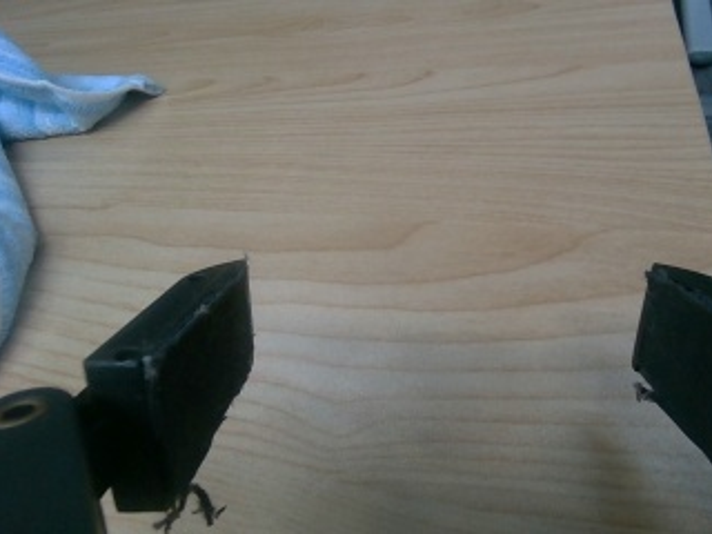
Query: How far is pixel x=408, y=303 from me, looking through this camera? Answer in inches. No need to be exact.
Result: 6 in
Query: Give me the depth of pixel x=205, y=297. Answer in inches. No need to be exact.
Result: 3 in
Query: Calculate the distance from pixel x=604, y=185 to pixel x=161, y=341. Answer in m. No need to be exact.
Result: 0.15 m
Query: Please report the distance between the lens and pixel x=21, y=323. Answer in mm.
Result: 179 mm
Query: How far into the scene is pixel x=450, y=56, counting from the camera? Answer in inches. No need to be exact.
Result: 9 in
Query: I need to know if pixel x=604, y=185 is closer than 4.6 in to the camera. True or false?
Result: False
